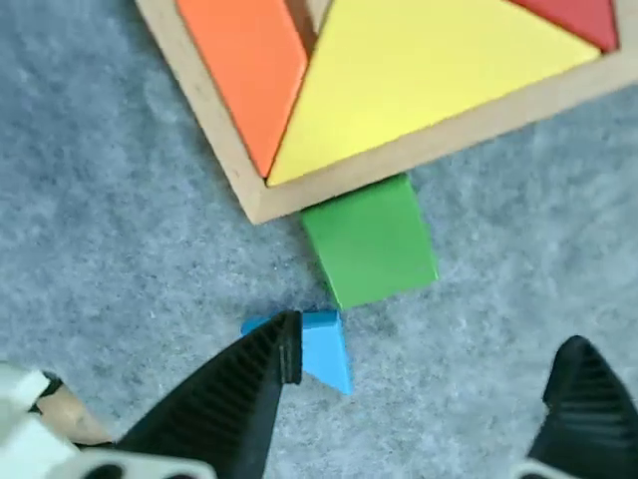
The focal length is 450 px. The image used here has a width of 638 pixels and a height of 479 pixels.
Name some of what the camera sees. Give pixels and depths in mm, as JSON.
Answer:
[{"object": "tray", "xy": [206, 100], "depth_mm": 123}]

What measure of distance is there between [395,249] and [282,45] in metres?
0.067

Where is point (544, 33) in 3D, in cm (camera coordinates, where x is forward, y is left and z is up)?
(11.3, -5.4, 5.2)

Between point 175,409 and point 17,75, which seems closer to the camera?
point 175,409

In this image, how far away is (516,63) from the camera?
117 mm

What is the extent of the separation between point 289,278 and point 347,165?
0.047m

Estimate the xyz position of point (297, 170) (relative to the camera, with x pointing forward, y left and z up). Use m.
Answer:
(0.130, 0.010, 0.020)

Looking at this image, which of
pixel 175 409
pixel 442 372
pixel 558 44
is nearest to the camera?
pixel 175 409

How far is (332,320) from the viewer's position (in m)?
0.154

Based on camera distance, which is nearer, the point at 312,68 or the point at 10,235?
the point at 312,68

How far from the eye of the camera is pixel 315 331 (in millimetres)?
153

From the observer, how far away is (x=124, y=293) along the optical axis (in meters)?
0.157

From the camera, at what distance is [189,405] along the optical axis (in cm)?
8.8

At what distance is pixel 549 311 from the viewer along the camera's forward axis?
0.158m

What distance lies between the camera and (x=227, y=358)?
0.102m

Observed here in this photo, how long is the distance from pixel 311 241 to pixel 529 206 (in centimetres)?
7.0

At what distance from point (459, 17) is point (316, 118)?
43 millimetres

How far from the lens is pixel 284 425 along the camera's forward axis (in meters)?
0.182
